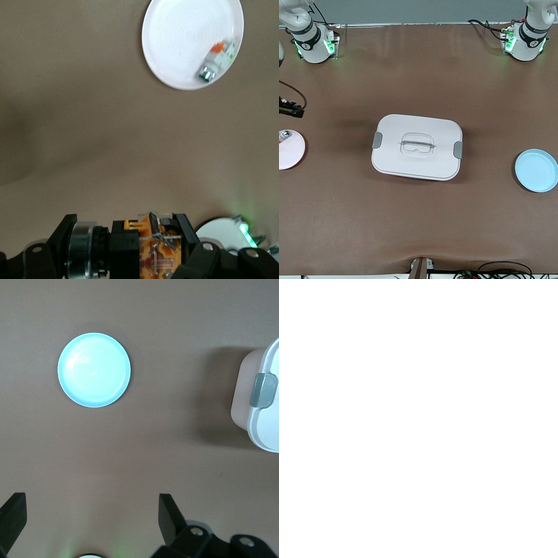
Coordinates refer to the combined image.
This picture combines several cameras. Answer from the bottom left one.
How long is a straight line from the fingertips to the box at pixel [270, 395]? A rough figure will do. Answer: 17 inches
